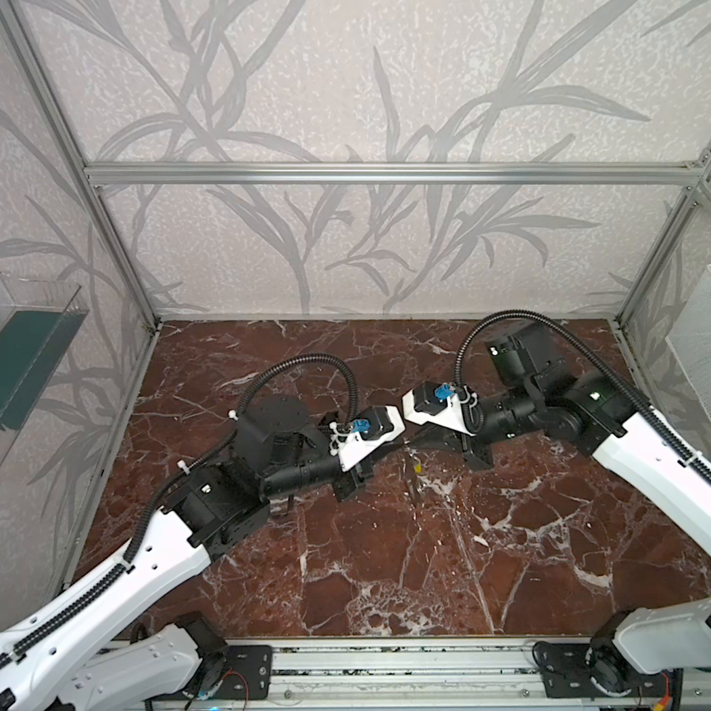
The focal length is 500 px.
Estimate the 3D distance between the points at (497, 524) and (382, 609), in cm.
25.9
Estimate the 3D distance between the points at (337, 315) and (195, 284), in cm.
35.1
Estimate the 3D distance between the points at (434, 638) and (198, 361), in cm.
75.8
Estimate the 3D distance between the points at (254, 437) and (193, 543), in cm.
11.3
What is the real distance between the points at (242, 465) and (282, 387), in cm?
58.9
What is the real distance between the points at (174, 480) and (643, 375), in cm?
108.8
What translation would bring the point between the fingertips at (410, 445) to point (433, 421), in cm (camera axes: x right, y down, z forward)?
1.8, -4.4, -9.6
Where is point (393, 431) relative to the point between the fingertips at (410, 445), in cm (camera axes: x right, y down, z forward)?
-3.0, -3.7, -12.8
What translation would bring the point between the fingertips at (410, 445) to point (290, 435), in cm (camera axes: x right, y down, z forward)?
-13.8, -3.8, -16.5
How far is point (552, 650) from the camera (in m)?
0.77
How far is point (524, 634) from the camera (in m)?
0.79
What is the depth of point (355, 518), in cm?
91.7
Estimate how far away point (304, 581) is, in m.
0.85
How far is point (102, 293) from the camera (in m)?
1.07
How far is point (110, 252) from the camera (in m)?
1.08
